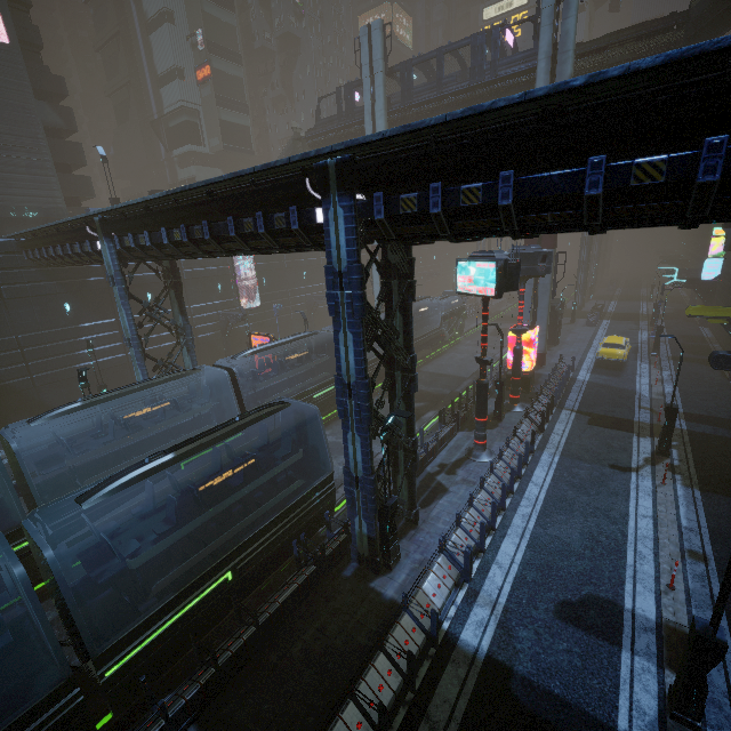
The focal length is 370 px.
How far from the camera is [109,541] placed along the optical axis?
8281 mm

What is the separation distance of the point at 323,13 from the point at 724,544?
83.2 m

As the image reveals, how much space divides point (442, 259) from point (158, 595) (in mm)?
73873

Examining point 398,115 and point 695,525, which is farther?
point 398,115

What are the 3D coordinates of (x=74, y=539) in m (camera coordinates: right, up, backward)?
(-10.46, -6.27, -13.15)

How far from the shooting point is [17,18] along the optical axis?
105 ft

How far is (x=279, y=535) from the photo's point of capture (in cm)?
1195

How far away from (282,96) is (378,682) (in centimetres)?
7964

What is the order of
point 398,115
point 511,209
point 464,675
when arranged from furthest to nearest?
point 398,115
point 464,675
point 511,209

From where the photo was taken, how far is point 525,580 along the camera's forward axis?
11.3 metres

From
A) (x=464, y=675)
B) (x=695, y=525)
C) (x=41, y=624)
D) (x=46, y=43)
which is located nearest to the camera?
(x=41, y=624)

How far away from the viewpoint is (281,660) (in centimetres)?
952

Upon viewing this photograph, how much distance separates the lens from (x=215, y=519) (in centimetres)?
1229

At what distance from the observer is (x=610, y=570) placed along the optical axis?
11461 millimetres

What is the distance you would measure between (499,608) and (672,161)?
36.8 ft

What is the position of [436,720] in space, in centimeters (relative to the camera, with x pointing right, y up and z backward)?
(159, -790, -814)

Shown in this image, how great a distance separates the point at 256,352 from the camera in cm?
1975

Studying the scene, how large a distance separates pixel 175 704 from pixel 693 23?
37645 mm

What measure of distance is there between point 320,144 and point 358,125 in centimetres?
513

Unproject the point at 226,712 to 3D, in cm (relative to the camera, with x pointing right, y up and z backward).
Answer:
(-324, -808, -852)

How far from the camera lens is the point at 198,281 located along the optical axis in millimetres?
33719

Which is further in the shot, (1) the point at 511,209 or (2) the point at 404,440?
(2) the point at 404,440

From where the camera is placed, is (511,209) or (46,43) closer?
(511,209)
